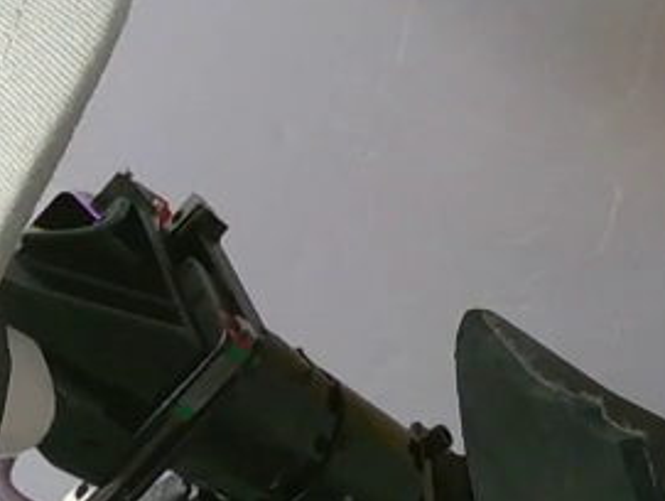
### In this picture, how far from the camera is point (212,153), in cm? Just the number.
78

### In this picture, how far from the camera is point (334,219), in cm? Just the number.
79

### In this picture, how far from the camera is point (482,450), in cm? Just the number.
14

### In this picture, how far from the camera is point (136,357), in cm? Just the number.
26

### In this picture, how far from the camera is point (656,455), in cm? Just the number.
9

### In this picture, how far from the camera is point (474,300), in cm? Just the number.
81

